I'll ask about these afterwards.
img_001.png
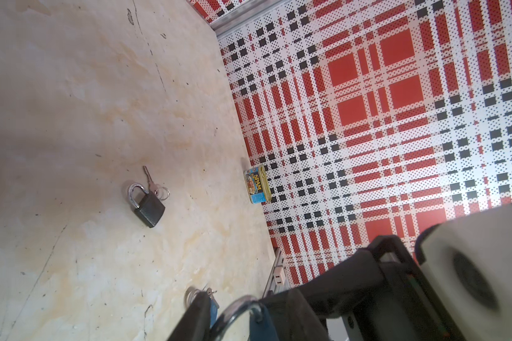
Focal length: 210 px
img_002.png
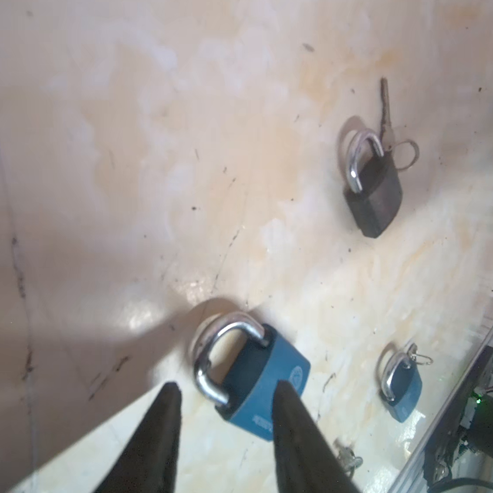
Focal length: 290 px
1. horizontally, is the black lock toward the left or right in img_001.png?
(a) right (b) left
b
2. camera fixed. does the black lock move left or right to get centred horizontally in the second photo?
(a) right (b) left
b
